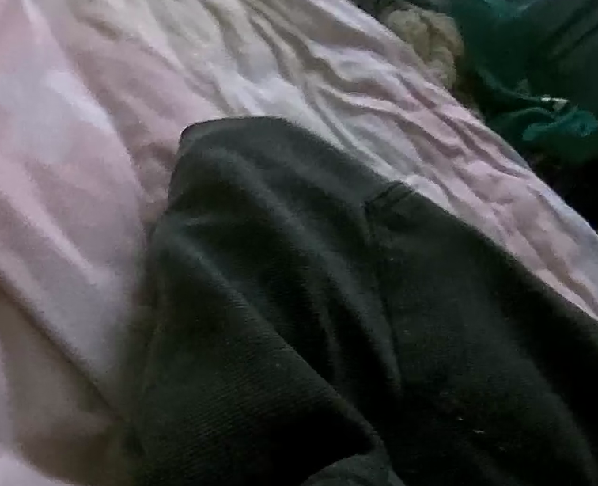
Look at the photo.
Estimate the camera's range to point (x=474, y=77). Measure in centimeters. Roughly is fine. 148 centimetres.
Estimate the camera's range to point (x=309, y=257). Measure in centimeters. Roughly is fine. 19 centimetres.
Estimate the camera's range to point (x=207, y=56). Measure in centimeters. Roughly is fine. 38 centimetres.
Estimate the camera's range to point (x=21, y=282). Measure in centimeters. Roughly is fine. 18 centimetres.
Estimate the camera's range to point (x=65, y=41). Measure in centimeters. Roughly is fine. 30 centimetres.
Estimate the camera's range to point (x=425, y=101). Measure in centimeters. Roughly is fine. 61 centimetres.
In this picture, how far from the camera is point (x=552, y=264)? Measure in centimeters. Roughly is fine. 62 centimetres.
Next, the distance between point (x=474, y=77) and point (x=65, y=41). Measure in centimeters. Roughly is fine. 136 centimetres.
